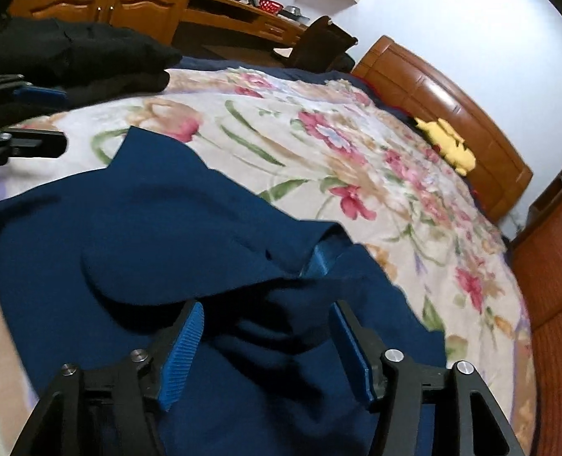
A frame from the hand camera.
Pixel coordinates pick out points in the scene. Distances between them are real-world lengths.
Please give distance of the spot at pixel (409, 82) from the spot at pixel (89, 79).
In the real scene, the spot at pixel (409, 82) and the spot at pixel (89, 79) are separated by 171.8 centimeters, point to point.
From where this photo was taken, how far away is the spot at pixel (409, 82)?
From where the picture was taken, the spot at pixel (409, 82) is about 134.3 centimeters away.
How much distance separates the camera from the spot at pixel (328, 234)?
The spot at pixel (328, 234) sits 30.8 centimeters from the camera.
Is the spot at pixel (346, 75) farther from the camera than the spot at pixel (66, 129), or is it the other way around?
As for the spot at pixel (346, 75) and the spot at pixel (66, 129), the farther away is the spot at pixel (346, 75).
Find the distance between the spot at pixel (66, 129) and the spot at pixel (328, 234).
The straight-line distance between the spot at pixel (66, 129) and the spot at pixel (328, 234) is 36.3 centimeters.
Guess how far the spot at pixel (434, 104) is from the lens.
The spot at pixel (434, 104) appears at a camera distance of 131.1 centimeters.
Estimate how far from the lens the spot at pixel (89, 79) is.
The spot at pixel (89, 79) appears at a camera distance of 24.5 centimeters.
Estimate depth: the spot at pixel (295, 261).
In this image, the depth of the spot at pixel (295, 261) is roughly 25.8 centimeters.
